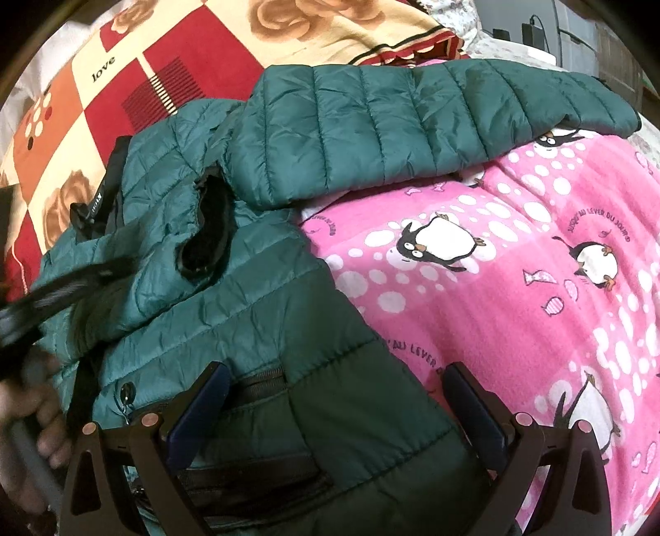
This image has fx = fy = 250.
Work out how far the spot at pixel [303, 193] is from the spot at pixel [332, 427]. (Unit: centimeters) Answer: 15.7
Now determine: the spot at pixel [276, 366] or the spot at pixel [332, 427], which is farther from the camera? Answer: spot at pixel [276, 366]
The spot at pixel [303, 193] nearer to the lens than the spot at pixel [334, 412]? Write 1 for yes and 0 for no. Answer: 0
